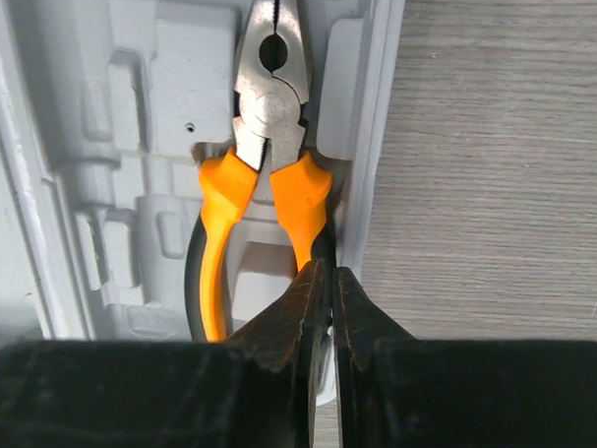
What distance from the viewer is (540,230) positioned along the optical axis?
168 millimetres

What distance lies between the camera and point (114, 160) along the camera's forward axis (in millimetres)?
168

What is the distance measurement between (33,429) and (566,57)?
0.555ft

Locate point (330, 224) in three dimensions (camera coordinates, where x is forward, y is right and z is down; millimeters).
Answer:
(160, 12, 0)

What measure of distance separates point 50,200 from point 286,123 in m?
0.10

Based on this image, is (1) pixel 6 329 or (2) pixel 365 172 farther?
(1) pixel 6 329

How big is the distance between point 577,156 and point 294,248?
113 millimetres

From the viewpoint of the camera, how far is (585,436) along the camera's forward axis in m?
0.03

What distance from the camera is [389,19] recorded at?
0.407 feet

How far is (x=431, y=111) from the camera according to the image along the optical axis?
152 millimetres

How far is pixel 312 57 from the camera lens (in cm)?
13.8

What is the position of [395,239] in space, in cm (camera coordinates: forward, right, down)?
(17.8, 4.2, 0.7)

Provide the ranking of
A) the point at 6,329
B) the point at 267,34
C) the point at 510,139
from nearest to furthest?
the point at 267,34, the point at 510,139, the point at 6,329

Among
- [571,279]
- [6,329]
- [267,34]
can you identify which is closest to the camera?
[267,34]

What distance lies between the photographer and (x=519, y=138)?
0.500 ft

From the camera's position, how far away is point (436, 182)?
0.16 metres

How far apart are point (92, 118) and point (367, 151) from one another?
101 mm

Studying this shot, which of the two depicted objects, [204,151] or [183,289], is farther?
[183,289]

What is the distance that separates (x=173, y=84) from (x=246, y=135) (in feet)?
0.10

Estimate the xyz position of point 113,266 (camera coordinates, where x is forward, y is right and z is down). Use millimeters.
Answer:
(184, -77, 18)

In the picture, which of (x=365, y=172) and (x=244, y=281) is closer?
(x=365, y=172)

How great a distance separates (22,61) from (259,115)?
0.260 ft

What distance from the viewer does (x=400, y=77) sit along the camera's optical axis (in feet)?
0.49
